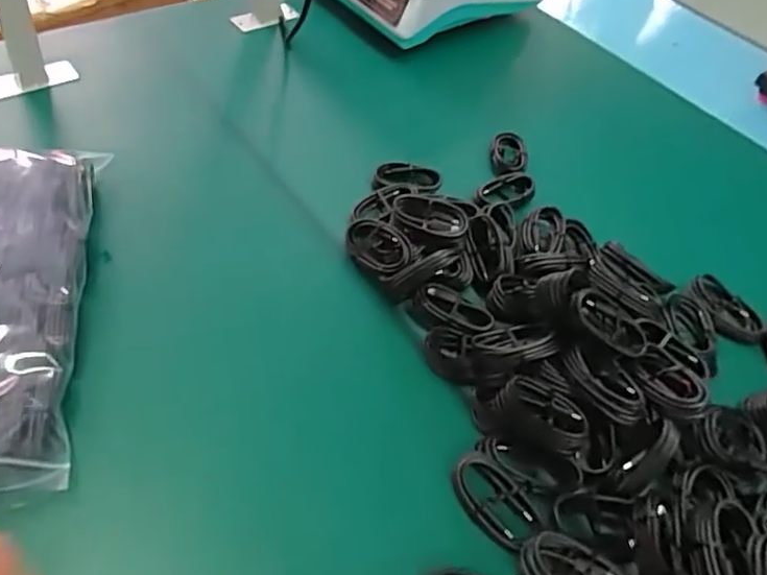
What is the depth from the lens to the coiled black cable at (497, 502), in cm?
43.9
